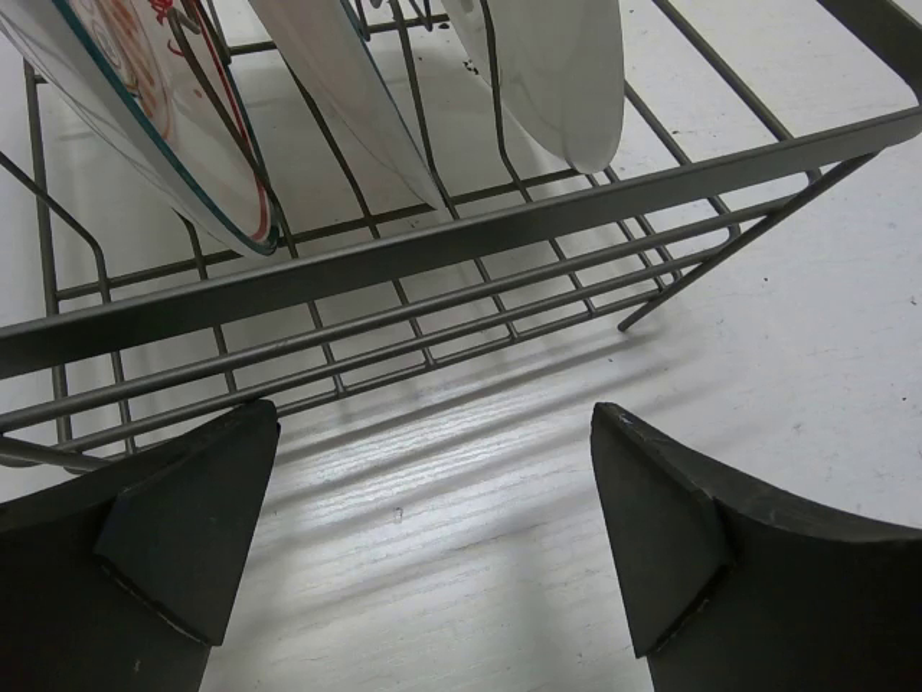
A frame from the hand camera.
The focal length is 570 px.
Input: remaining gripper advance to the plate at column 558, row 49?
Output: That'd be 7.7 cm.
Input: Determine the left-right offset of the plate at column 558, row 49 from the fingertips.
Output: Looks like 3.4 cm right.
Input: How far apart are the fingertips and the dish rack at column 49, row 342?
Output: Distance is 8.6 cm.
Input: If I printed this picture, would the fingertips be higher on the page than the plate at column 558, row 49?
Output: No.
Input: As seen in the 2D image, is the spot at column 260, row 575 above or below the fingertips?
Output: The spot at column 260, row 575 appears below the fingertips in the 2D image.
